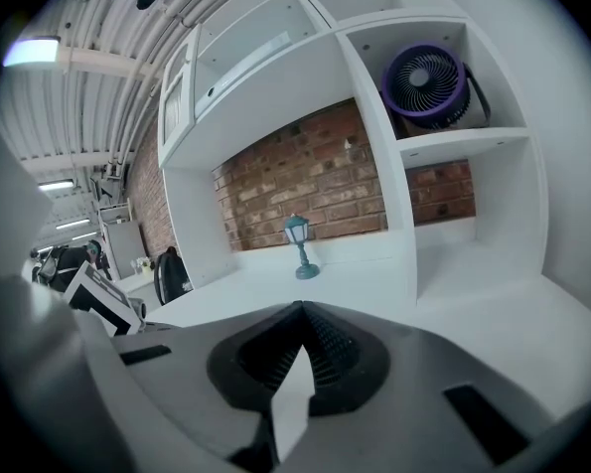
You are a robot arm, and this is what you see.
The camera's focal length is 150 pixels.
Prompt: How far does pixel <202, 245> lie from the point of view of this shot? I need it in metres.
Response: Around 0.609 m.

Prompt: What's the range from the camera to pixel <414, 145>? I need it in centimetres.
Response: Around 14.7 cm.

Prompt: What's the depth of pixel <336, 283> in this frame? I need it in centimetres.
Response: Around 36.8 cm.

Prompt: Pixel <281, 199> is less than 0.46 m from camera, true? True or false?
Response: False.

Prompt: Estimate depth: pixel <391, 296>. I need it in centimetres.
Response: Around 25.3 cm.

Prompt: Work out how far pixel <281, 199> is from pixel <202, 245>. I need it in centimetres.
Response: Around 40.6 cm.

